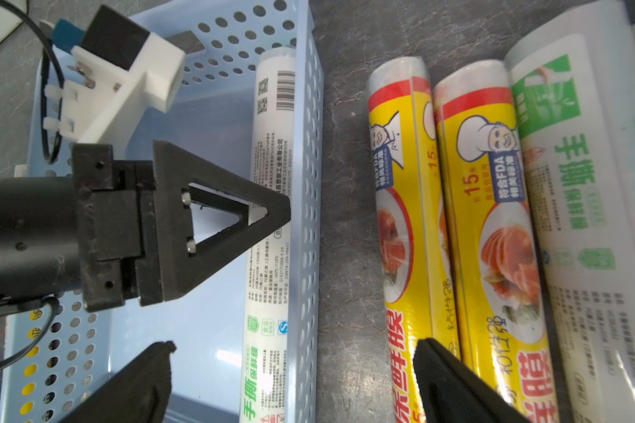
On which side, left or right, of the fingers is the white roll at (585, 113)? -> Right.
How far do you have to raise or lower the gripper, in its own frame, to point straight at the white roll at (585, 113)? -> 0.076 m up.
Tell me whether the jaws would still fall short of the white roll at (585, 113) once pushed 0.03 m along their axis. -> Yep.
